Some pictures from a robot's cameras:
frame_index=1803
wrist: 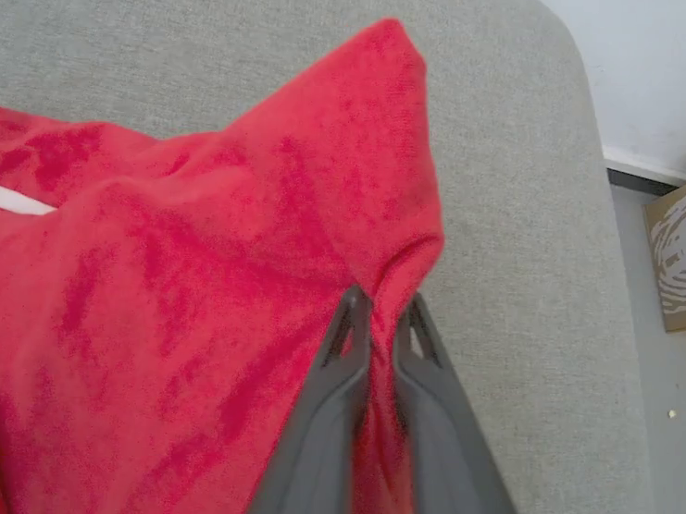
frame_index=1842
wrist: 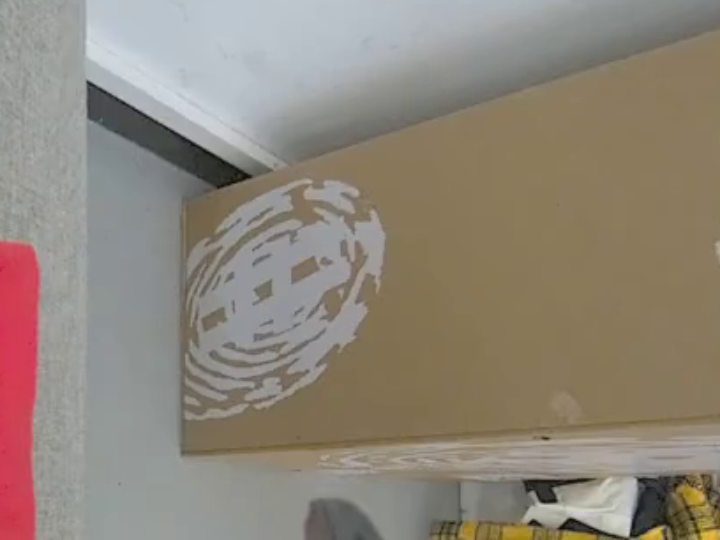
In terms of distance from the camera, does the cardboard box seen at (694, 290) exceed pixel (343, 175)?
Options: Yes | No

No

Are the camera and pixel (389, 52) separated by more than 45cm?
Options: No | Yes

Yes

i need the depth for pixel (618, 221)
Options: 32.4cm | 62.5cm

62.5cm

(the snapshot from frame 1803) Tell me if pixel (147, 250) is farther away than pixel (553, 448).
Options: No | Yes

No

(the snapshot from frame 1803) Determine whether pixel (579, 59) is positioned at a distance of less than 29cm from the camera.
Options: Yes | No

No

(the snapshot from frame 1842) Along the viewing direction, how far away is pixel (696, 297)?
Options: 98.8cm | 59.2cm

59.2cm

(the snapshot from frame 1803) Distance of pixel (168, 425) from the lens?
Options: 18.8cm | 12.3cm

12.3cm

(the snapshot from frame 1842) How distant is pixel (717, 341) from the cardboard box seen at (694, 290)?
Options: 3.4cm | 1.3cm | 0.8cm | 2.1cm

3.4cm

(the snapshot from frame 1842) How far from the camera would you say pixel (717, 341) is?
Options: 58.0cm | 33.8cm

58.0cm

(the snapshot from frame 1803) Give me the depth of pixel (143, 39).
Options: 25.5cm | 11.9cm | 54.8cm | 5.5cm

25.5cm

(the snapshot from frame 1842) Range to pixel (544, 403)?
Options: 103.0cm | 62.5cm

62.5cm

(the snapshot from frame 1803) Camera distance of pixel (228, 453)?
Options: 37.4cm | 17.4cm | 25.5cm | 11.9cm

11.9cm

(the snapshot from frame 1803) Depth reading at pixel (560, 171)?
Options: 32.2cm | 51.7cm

32.2cm

